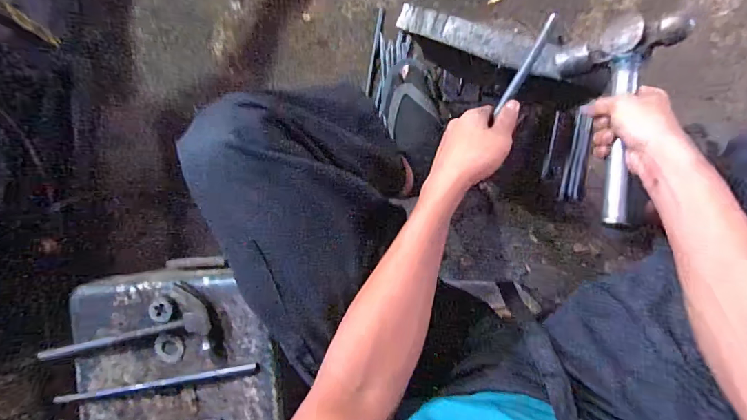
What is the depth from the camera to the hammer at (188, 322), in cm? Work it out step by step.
Edge pixels: (35, 356), (212, 326)
Physical size parallel to the image plane: about 26.0 cm
Apparent size = sqrt((212 - 35)^2 + (356 - 326)^2) = 180 px
Focal length: about 410 px
Distance from the camera = focal length * physical size / apparent size = 410 * 26.0 / 180 = 59.2 cm
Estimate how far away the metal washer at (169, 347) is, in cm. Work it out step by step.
Edge pixels: (153, 348), (185, 348)
Physical size parallel to the image plane: about 4.7 cm
Apparent size = 185 - 153 = 32 px
Distance from the camera = focal length * physical size / apparent size = 410 * 4.7 / 32 = 60.2 cm
